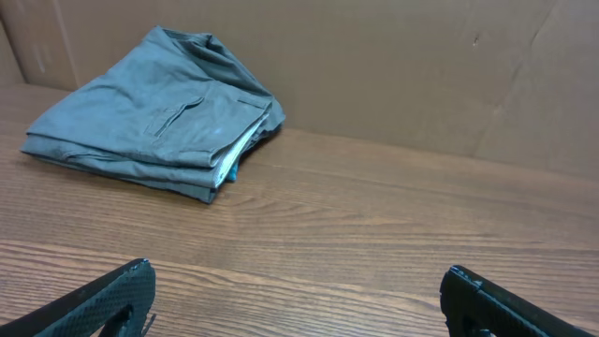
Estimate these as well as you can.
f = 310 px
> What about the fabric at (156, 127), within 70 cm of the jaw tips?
yep
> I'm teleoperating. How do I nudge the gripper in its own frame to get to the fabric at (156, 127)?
left 19.0 cm, down 5.4 cm, forward 31.1 cm
